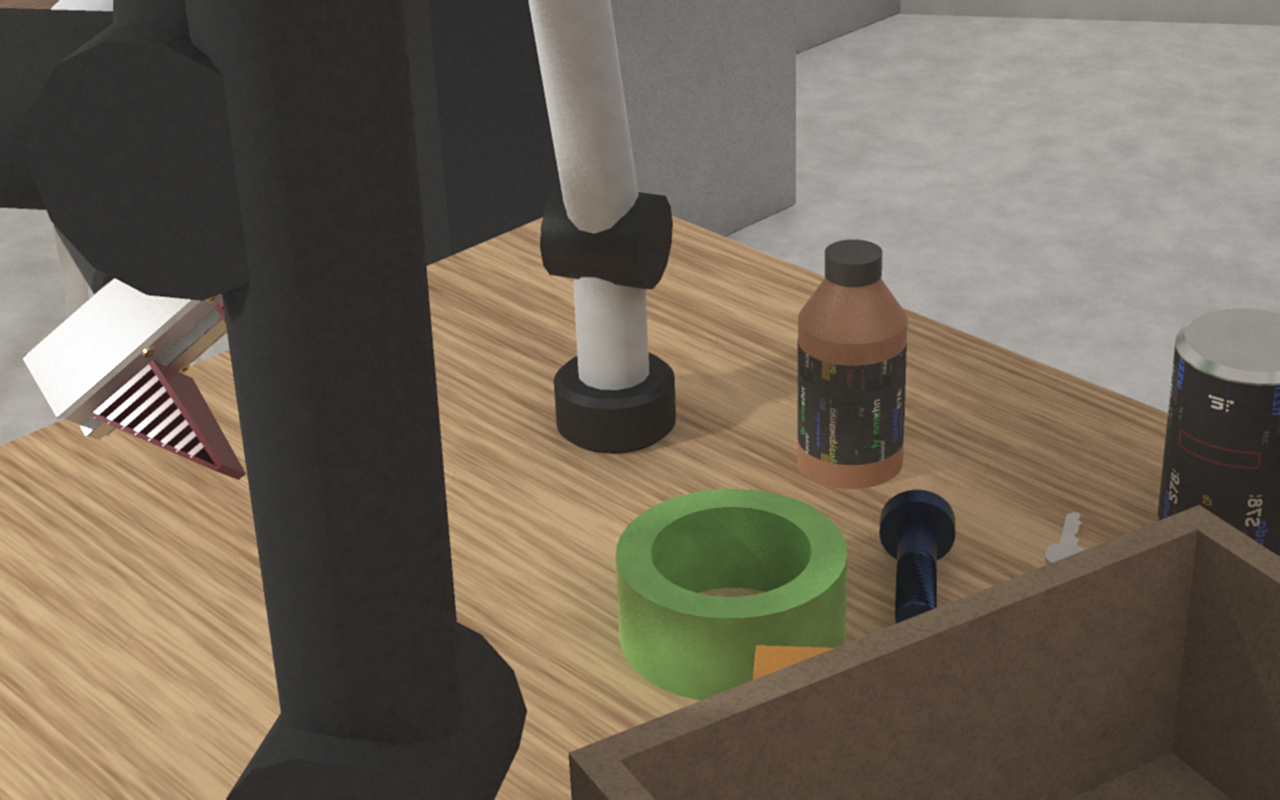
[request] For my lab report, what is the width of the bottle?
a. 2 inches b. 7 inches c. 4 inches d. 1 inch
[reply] a
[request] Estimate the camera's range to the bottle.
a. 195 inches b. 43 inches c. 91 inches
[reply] b
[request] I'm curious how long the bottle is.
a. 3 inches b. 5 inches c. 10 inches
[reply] b
